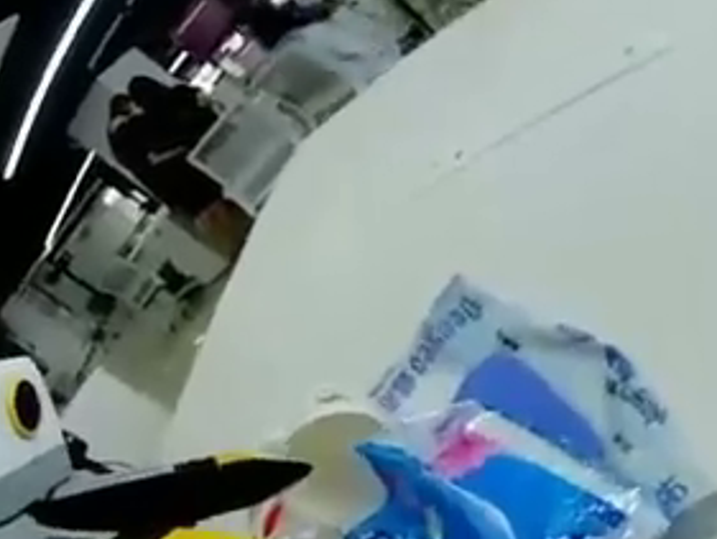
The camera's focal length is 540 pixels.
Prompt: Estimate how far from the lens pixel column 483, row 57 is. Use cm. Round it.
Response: 70 cm

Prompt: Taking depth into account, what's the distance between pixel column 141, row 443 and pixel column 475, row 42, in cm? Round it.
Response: 191 cm

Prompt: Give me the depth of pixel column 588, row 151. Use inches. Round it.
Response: 15 in

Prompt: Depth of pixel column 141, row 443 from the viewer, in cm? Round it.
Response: 199 cm

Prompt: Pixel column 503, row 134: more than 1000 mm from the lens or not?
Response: nope

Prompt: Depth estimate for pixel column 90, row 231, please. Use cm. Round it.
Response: 502 cm

